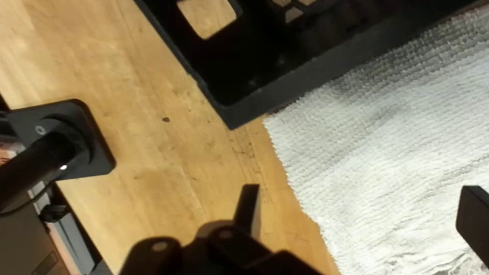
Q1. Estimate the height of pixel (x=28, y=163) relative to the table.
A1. It's 2.1 inches up.

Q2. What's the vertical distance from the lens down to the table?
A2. The camera is at 10.9 inches.

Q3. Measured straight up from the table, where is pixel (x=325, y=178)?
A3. It's 0.6 inches up.

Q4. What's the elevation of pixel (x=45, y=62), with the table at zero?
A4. Its height is 0.0 inches.

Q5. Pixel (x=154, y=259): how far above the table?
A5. Its height is 8.3 inches.

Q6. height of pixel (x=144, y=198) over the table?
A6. Its height is 0.0 inches.

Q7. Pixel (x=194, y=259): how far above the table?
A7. Its height is 8.0 inches.

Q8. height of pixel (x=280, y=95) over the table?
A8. It's 5.4 inches up.

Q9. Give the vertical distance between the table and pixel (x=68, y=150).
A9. It's 0.7 inches up.

